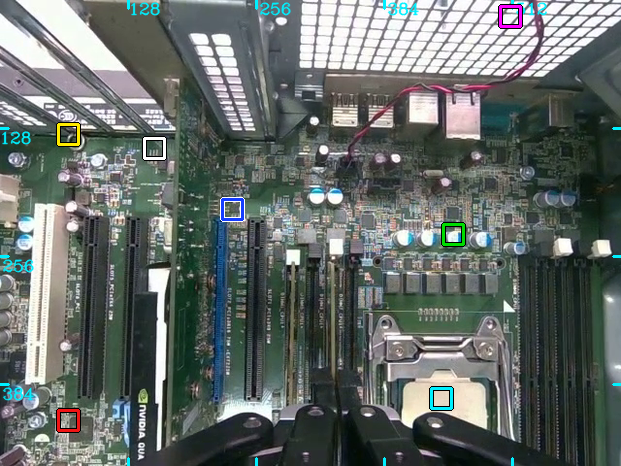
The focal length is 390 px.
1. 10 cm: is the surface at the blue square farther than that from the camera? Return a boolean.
true
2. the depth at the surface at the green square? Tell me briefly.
Roughly 19.8 cm from the viewpoint.
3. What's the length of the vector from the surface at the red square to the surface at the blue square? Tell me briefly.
Straight line: 13.5 cm.
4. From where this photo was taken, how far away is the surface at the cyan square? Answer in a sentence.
I'd estimate 19.3 cm.
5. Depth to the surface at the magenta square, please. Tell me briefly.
Estimated at 13.1 cm.
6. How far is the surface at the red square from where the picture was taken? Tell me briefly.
19.2 cm from the camera.
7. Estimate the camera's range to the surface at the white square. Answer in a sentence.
Its depth is about 20.3 cm.
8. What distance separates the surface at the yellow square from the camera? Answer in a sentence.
The camera is 20.0 cm from the surface at the yellow square.
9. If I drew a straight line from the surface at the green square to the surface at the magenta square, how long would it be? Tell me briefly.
About 10.0 cm.
